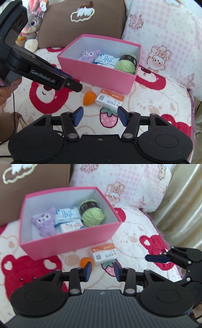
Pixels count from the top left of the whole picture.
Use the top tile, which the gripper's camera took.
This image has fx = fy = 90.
> Is the orange sponge @ [88, 97] more than 2 cm in width?
Yes.
> The white card pack @ [109, 99] width?
5.6 cm.
> How long is the white card pack @ [109, 99] please?
8.1 cm.
> Which one is less deep in the scene, the pink box @ [101, 75] or the purple plush @ [89, 55]?
The pink box.
> Give me the direct distance from the orange sponge @ [88, 97] to the white card pack @ [109, 99].
7.1 cm.
